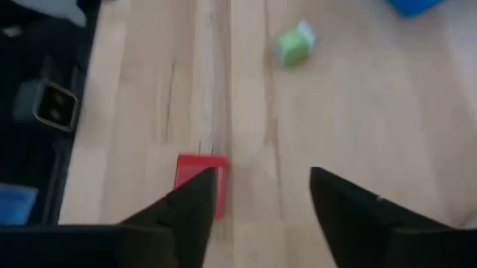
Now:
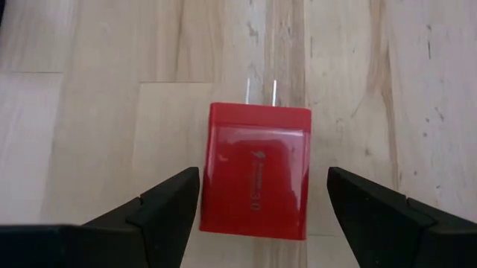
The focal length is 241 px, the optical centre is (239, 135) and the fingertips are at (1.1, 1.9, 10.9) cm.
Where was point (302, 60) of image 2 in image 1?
[230, 129]
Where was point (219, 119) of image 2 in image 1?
[182, 162]
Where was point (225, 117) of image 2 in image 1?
[184, 161]
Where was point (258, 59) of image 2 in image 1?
[208, 130]
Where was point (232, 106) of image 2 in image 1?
[188, 155]
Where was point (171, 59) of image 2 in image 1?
[163, 131]
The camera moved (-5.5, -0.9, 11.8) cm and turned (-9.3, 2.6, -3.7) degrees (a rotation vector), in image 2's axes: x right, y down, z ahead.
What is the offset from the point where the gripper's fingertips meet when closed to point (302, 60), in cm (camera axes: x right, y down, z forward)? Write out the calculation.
Match in image 1: (230, 129)
Lens distortion: small
Without the rotation = (230, 129) rotated by (9.3, -2.6, 3.7) degrees = (220, 88)
Shift in x = 220 - 302 = -82 px
Pixels from centre = 220 - 239 = -19 px
Depth = (focal length * move right - pixels from centre * move ahead) / shift = (241 * (-5.5) - (-19) * 11.8) / (-82) = (-1325.5 - (-224.2)) / (-82) = -1101.3 / (-82) = 13.4 cm
Right of the camera = (x - centre x) * depth / focal length = (302 - 239) * 13.4 / 241 = 3.5 cm
Down from the camera = (y - centre y) * depth / focal length = (60 - 135) * 13.4 / 241 = -4.2 cm
Offset = (right, down, depth) - fingertips = (3.5, -4.2, 13.4) - (1.1, 1.9, 10.9) = (2.4, -6.1, 2.5) cm
Is that point where the fingertips would close? no
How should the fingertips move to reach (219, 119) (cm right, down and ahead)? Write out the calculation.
Match in image 1: (182, 162)
Lens distortion: small
Without the rotation = (182, 162) rotated by (9.3, -2.6, 3.7) degrees = (170, 119)
Shift in x = 170 - 219 = -49 px
Pixels from centre = 170 - 239 = -69 px
Depth = (focal length * move right - pixels from centre * move ahead) / shift = (241 * (-5.5) - (-69) * 11.8) / (-49) = (-1325.5 - (-814.2)) / (-49) = -511.3 / (-49) = 10.4 cm
Right of the camera = (x - centre x) * depth / focal length = (219 - 239) * 10.4 / 241 = -0.9 cm
Down from the camera = (y - centre y) * depth / focal length = (119 - 135) * 10.4 / 241 = -0.7 cm
Offset = (right, down, depth) - fingertips = (-0.9, -0.7, 10.4) - (1.1, 1.9, 10.9) = (-2.0, -2.6, -0.5) cm
Is that point where the fingertips would close? no
